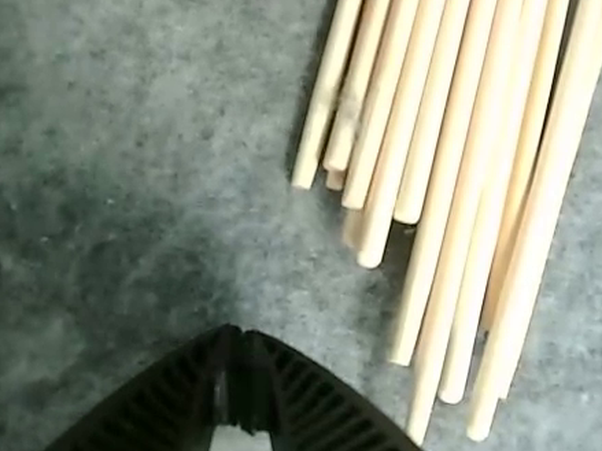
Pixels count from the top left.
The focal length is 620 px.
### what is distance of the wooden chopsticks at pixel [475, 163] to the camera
5.8 inches

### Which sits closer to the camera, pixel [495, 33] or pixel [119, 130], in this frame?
pixel [119, 130]

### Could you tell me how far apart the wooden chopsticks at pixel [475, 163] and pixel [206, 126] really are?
2.5 inches

